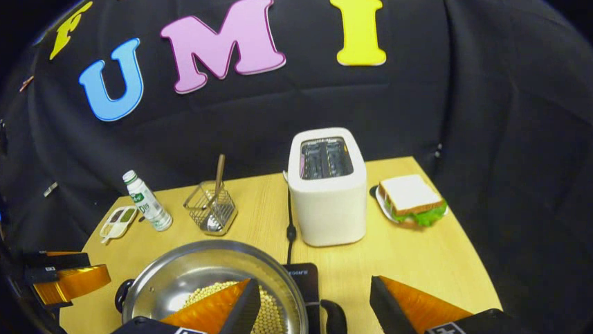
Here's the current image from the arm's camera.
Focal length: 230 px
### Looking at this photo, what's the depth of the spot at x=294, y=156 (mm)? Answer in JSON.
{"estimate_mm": 413}

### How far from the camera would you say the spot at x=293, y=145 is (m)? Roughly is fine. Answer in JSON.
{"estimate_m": 0.46}

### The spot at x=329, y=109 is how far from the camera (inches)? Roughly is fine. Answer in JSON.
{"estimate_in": 28}

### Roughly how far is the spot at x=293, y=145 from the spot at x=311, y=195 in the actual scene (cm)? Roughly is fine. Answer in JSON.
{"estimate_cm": 17}

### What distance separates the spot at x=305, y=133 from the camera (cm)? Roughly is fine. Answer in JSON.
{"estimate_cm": 52}

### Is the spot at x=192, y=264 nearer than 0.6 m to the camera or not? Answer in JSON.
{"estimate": true}

